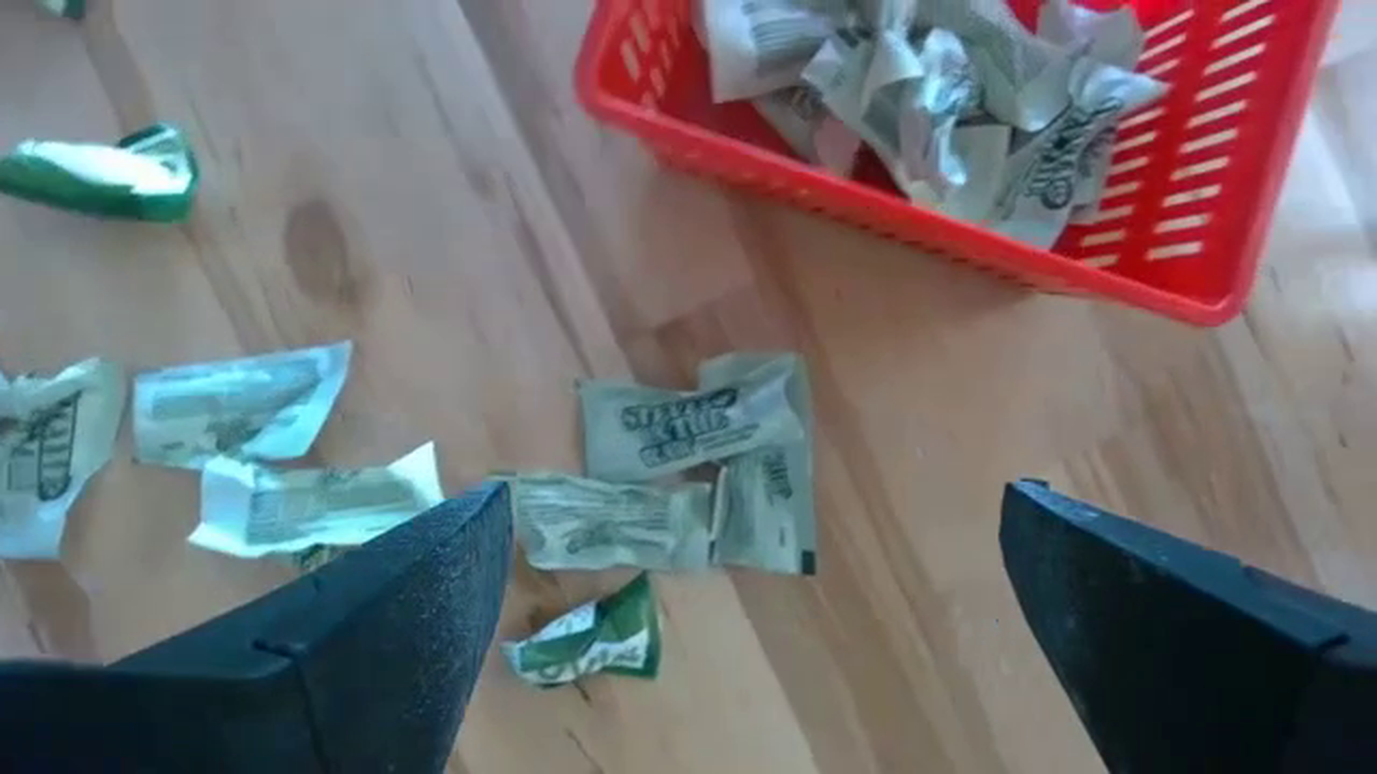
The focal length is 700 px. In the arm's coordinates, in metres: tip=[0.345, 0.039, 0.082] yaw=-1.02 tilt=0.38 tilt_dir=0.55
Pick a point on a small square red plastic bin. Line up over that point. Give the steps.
Small square red plastic bin: at (1165, 259)
Spot straight below the gripper: (738, 462)
Error right in the image ~ 0.102 m
Error up in the image ~ 0.052 m
Image right, in the arm's axes = (cos(yaw), sin(yaw)) = (cos(-1.02), sin(-1.02)) = (0.523, -0.852)
Image up, in the arm's axes = (-sin(yaw), cos(yaw)) = (0.852, 0.523)
Move = error right * image right + error up * image up = 0.102 * (0.523, -0.852) + 0.052 * (0.852, 0.523) = (0.098, -0.060) m
New position = tip + move = (0.345, 0.039) + (0.098, -0.060) = (0.443, -0.021) m
Length of the move = sqrt(0.098**2 + (-0.060)**2) = 0.115 m
Lined up already (within 0.02 m)? 0.115 >= 0.02, so no
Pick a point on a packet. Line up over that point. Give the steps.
Packet: at (599, 637)
Spot straight below the gripper: (738, 462)
Error right in the image ~ -0.039 m
Error up in the image ~ -0.049 m
Image right, in the arm's axes = (cos(yaw), sin(yaw)) = (cos(-1.02), sin(-1.02)) = (0.523, -0.852)
Image up, in the arm's axes = (-sin(yaw), cos(yaw)) = (0.852, 0.523)
Move = error right * image right + error up * image up = -0.039 * (0.523, -0.852) + (-0.049) * (0.852, 0.523) = (-0.062, 0.008) m
New position = tip + move = (0.345, 0.039) + (-0.062, 0.008) = (0.283, 0.047) m
Length of the move = sqrt((-0.062)**2 + 0.008**2) = 0.063 m
Lined up already (within 0.02 m)? 0.063 >= 0.02, so no
